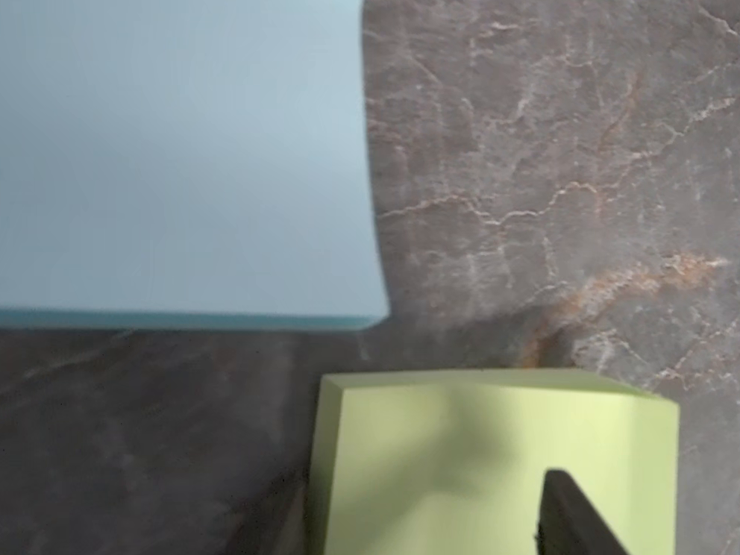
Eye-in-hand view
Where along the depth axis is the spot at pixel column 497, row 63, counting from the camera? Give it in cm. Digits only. 11.9
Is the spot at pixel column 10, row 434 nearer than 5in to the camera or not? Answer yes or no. yes
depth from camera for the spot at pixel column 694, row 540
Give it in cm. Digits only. 16.9
